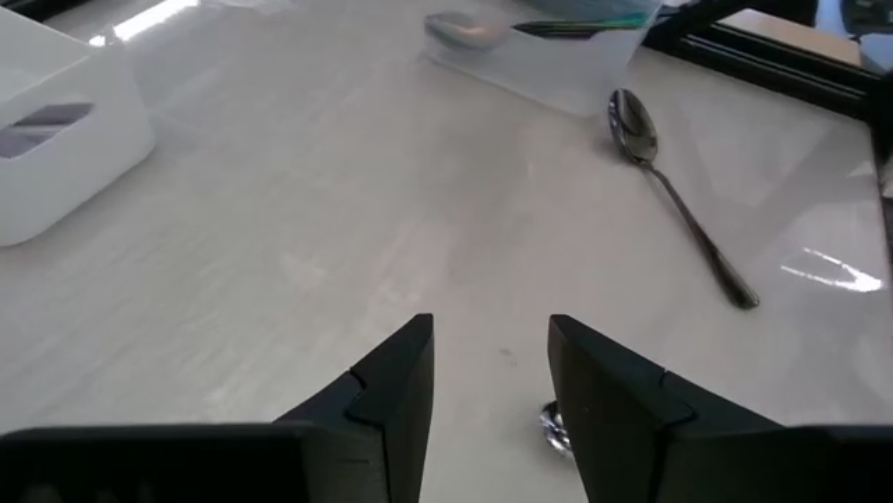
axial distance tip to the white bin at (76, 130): 178 millimeters.
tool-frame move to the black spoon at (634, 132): Right 142 millimeters; up 24 millimeters; forward 294 millimeters.
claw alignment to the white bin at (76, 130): Left 234 millimeters; up 35 millimeters.
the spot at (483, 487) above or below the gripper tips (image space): Below.
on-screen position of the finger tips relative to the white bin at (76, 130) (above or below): Below.
